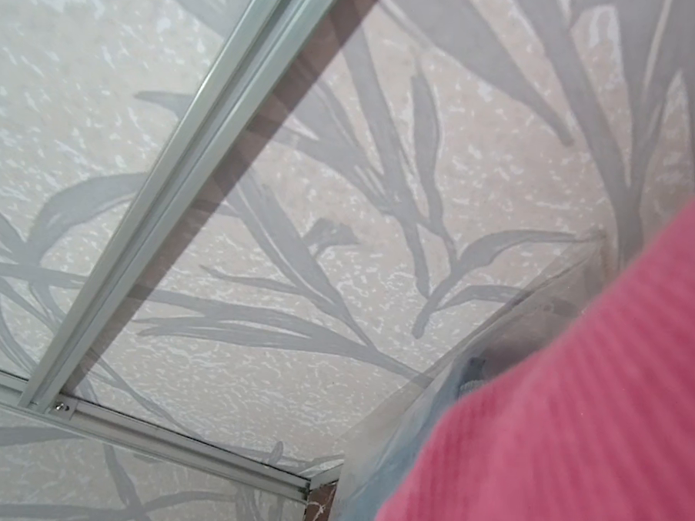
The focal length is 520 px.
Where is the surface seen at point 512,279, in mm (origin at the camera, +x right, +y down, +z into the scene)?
(147, 16, 443)

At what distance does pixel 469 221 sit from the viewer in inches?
16.04

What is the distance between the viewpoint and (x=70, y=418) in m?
0.740

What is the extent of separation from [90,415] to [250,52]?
0.610 m

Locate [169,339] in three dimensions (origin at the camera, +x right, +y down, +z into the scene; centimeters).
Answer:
(-19.0, 8.6, 61.2)

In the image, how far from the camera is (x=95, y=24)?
0.361m

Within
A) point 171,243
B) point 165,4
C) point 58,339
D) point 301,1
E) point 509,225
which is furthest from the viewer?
point 58,339

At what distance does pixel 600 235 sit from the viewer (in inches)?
15.25

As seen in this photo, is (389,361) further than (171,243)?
Yes

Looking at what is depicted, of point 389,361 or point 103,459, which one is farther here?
point 103,459

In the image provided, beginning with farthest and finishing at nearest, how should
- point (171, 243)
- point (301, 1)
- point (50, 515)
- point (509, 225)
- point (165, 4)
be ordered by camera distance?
point (50, 515) > point (171, 243) > point (509, 225) > point (165, 4) > point (301, 1)

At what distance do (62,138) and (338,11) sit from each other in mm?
231

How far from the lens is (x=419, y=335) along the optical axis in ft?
1.723

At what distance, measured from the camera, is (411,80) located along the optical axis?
33.7 centimetres

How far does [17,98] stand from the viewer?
41.3 centimetres

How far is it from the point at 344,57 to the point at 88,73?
168 millimetres

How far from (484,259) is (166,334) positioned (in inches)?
14.30

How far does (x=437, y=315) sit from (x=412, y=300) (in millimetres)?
32

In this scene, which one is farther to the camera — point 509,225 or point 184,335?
point 184,335

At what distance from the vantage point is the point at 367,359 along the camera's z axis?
57.4 cm

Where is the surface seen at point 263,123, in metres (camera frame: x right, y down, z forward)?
(-0.052, -0.084, 0.385)

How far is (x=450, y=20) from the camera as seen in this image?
1.008 feet

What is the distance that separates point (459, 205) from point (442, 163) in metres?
0.037
